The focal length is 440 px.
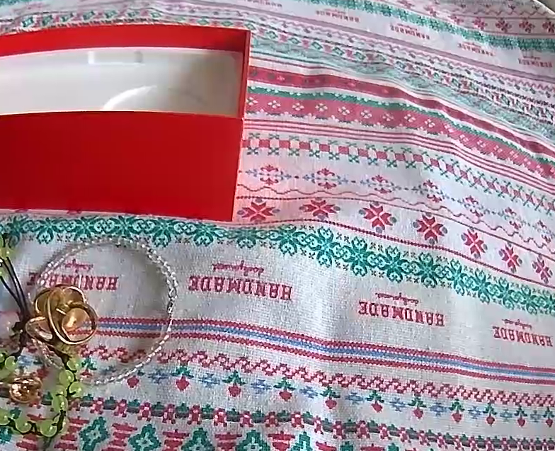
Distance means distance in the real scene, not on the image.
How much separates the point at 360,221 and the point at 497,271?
8.3 cm

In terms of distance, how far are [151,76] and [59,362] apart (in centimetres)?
15.0

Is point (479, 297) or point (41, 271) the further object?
point (479, 297)

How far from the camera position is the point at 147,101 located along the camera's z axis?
20.3cm

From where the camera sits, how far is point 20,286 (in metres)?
0.160

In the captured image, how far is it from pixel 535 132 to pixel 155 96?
30.9 cm

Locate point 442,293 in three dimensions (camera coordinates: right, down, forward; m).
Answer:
(0.078, 0.028, 0.192)

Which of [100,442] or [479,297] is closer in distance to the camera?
[100,442]

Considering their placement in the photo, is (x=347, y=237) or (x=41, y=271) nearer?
(x=41, y=271)

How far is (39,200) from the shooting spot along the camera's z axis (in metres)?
0.187

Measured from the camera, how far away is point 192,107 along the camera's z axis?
0.658 feet

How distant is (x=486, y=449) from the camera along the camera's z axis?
0.489ft

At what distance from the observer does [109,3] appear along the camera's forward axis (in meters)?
0.336

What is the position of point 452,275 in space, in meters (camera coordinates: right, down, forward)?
(0.085, 0.020, 0.199)

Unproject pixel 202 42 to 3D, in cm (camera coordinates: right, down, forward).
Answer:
(-3.6, -10.3, 22.5)

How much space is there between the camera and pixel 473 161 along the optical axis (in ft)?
0.888

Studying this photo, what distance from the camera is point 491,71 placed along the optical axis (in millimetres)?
379

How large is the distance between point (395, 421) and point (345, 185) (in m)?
0.123

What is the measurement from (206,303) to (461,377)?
11.4 centimetres

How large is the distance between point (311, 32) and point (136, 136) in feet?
0.813

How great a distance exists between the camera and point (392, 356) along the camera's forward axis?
0.170 m

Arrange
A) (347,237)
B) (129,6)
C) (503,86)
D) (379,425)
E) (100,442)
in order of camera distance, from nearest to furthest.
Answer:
1. (100,442)
2. (379,425)
3. (347,237)
4. (129,6)
5. (503,86)

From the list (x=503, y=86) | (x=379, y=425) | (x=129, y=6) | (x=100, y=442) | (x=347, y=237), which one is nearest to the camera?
(x=100, y=442)
